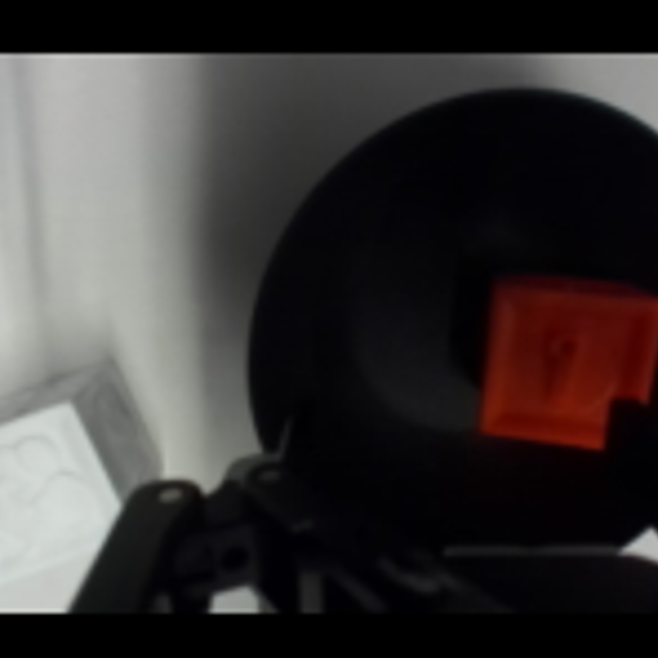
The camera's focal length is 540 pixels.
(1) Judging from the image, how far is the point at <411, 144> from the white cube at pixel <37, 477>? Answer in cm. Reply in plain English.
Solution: The point at <411, 144> and the white cube at pixel <37, 477> sit about 17.0 centimeters from each other.
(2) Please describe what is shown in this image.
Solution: A red block rests on a round black object on a pale surface, with a whitish block at the left and part of a dark robotic gripper at the bottom.
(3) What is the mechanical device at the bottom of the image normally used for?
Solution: Grasping and moving objects.
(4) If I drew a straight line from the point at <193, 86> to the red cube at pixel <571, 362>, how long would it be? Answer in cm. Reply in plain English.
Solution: distance from the point at <193, 86> to the red cube at pixel <571, 362> is roughly 17.6 centimeters
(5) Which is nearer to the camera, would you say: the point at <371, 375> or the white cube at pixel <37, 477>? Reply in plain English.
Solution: Of the point at <371, 375> and the white cube at pixel <37, 477>, the lower depth value goes to the white cube at pixel <37, 477>.
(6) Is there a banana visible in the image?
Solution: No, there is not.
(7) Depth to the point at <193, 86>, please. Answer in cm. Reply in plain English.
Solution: Looking through the camera, the point at <193, 86> is about 21.2 centimeters away.
